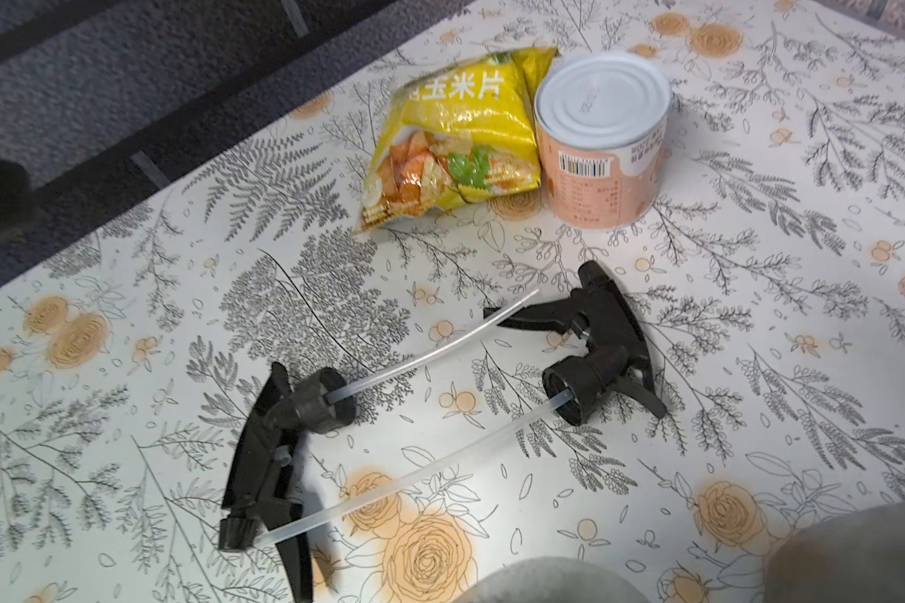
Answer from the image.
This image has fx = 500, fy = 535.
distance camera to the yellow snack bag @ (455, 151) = 29.6 cm
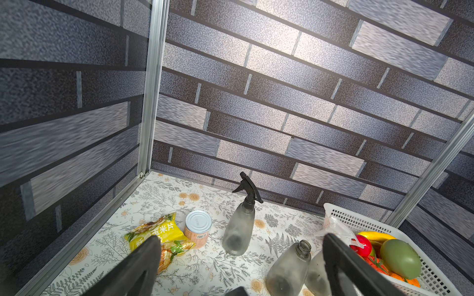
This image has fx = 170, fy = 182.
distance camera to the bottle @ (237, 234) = 45.6 cm
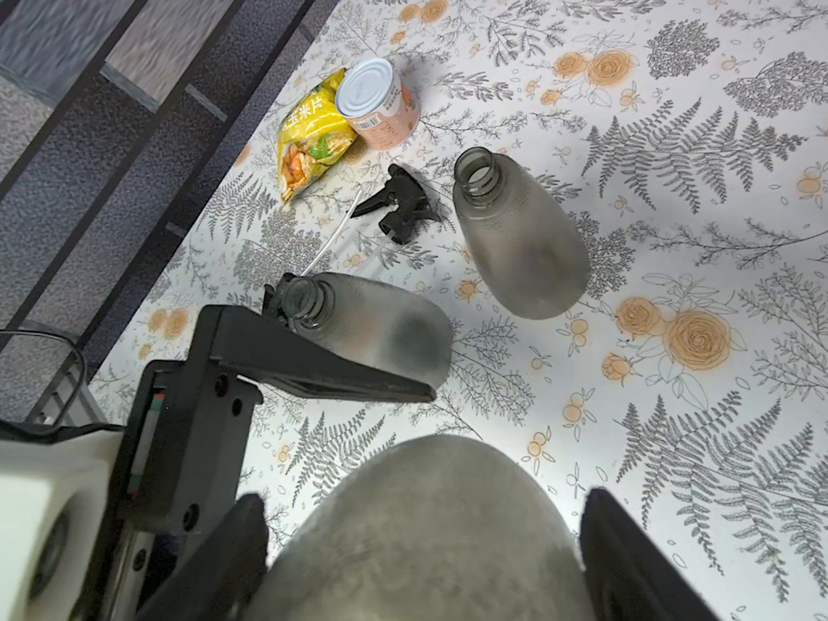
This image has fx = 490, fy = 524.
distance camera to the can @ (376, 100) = 51.0 cm
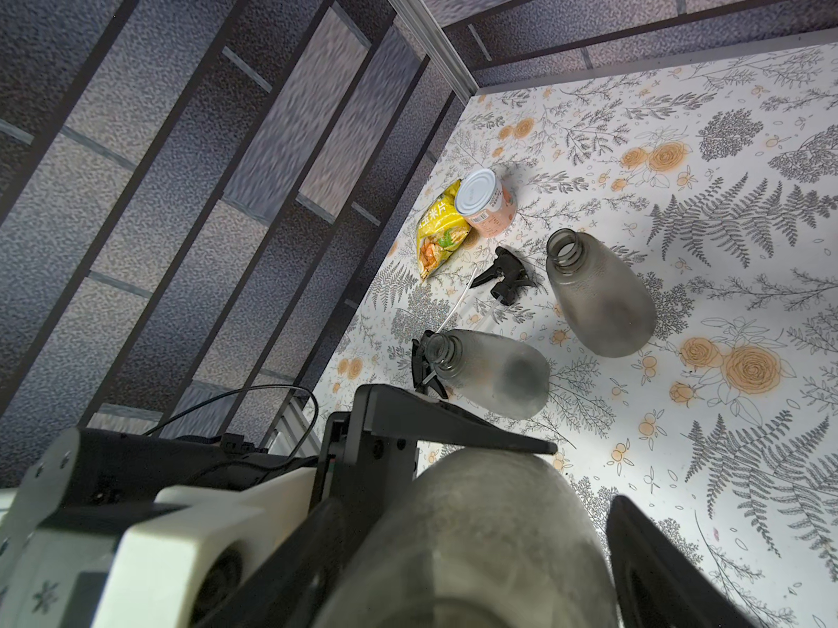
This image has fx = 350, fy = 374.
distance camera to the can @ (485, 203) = 49.6 cm
